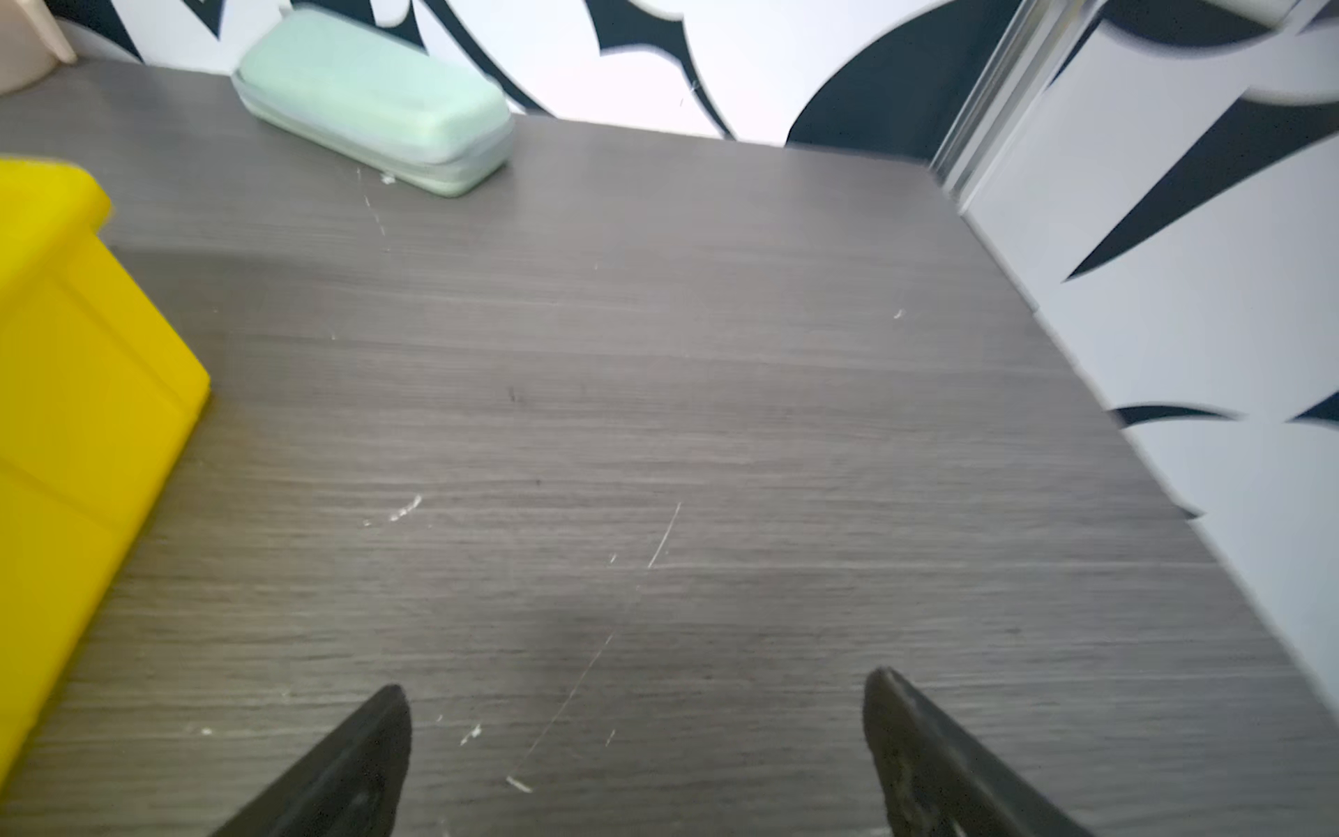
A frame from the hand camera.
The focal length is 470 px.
> Ignore everything else; how wide is the pale green case at (x=406, y=111), in cm? A rough figure will do. Reply in plain English.
Roughly 7 cm.
> Estimate the camera's range to the yellow bin at (x=104, y=385). Report lengths in cm. A rough figure will do. Reply in plain English.
It's about 13 cm away.
> What's the distance from my viewpoint to the pale green case at (x=406, y=111), in cm? A rough figure will do. Reply in plain English.
Depth: 24 cm.
